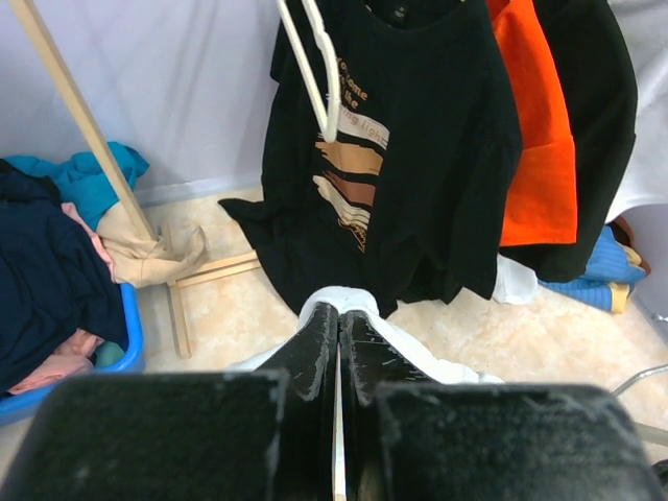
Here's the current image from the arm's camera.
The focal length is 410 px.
Between the point at (354, 338) and the point at (556, 374), the lens is nearest to the point at (354, 338).
The depth of the point at (33, 73) is 23.2 inches.
The photo places the point at (184, 175) at a depth of 33.2 inches.
Given the point at (255, 353) and the point at (240, 237), the farther one from the lens is the point at (240, 237).
